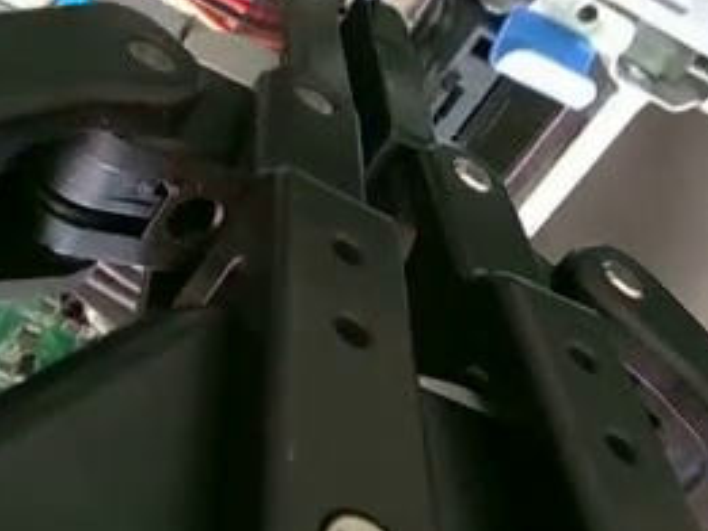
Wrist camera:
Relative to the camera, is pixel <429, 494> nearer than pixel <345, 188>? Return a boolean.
True

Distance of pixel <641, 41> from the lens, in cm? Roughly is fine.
Maybe 17 centimetres.

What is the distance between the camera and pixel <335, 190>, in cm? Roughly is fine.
10 centimetres or so.

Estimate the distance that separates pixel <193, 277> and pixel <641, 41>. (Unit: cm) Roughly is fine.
Around 10 centimetres, point to point.

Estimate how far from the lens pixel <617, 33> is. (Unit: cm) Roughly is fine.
It's roughly 17 centimetres from the lens.

